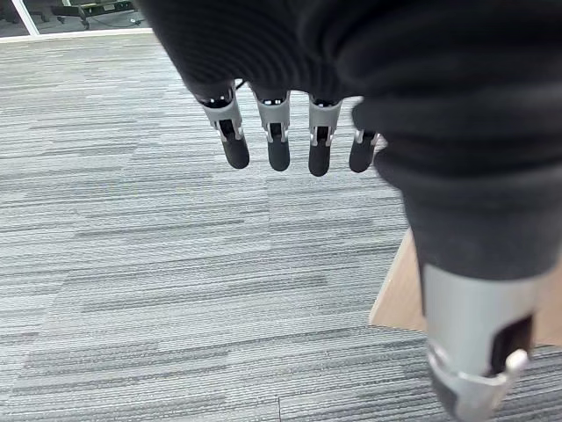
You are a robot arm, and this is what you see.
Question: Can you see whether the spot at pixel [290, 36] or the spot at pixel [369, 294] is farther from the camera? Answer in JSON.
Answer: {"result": "spot at pixel [369, 294]"}

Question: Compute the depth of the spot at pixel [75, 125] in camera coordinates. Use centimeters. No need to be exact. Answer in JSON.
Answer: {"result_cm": 102}

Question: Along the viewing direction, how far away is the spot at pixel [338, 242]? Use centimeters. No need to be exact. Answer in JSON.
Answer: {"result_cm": 66}

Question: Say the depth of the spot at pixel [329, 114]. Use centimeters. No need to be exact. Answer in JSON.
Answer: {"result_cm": 14}

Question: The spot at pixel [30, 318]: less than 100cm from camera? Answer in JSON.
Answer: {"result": true}

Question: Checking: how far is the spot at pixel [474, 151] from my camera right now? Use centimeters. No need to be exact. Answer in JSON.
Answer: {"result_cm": 5}

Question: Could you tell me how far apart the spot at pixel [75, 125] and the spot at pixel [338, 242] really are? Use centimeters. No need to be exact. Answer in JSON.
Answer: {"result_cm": 106}

